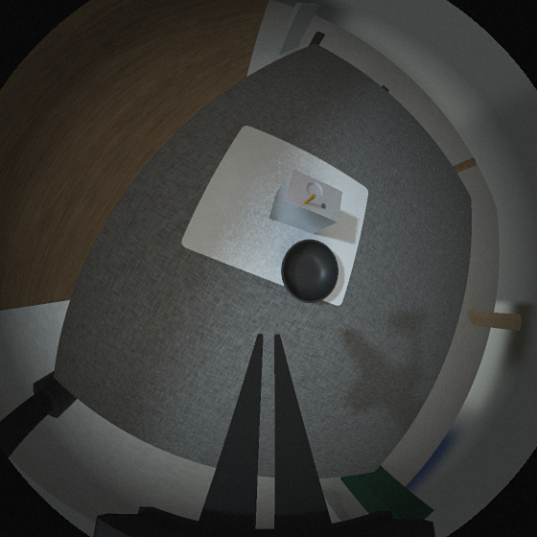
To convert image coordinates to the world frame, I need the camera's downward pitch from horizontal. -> roughly 76 deg
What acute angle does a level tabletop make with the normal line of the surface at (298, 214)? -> roughly 0 deg
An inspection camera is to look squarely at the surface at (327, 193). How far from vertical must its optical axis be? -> roughly 2 deg
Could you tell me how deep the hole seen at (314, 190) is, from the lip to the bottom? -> roughly 5 mm
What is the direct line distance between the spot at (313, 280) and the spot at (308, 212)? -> roughly 117 mm
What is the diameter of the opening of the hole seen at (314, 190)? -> roughly 24 mm
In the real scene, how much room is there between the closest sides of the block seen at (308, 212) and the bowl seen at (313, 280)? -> roughly 18 mm
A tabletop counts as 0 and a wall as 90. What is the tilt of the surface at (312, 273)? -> roughly 1 deg
